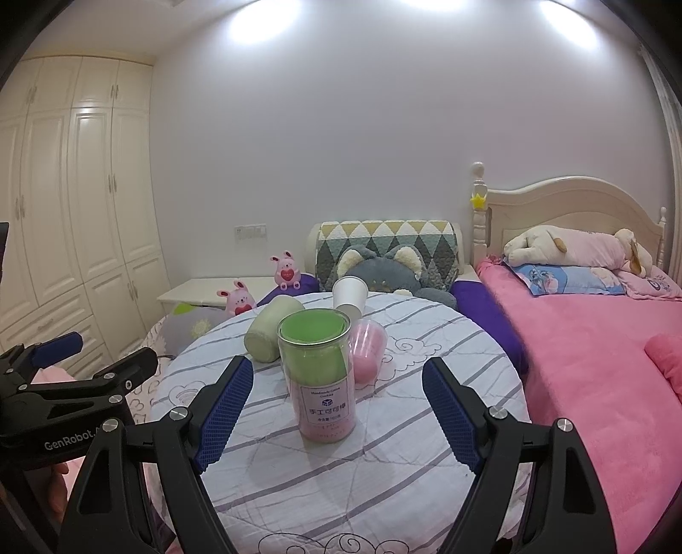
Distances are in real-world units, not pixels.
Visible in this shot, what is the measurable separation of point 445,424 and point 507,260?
4.051ft

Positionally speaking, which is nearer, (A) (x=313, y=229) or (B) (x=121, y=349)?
(A) (x=313, y=229)

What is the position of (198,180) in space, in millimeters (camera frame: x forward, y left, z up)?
(1480, 928, 754)

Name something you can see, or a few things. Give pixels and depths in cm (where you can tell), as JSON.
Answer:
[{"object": "plain white wall", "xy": [341, 149], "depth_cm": 119.6}, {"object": "cream wooden headboard", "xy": [575, 204]}]

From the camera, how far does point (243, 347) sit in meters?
0.433

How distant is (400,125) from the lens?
3.500ft

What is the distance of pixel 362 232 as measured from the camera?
1212 millimetres

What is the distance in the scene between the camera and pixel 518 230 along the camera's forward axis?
3.505ft

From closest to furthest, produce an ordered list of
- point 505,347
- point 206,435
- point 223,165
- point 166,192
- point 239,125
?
point 206,435 < point 505,347 < point 239,125 < point 223,165 < point 166,192

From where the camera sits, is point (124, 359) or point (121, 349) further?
point (121, 349)

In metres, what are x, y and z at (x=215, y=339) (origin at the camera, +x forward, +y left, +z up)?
(0.458, 0.231, -0.091)

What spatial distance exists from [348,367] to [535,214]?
4.417 feet

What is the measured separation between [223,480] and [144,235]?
208.7 centimetres

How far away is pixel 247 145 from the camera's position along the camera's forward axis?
131.1 centimetres

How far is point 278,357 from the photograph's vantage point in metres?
0.389

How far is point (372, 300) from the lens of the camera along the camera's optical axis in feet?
1.876

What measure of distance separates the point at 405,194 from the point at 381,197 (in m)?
0.124

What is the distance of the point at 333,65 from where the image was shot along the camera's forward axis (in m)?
1.006
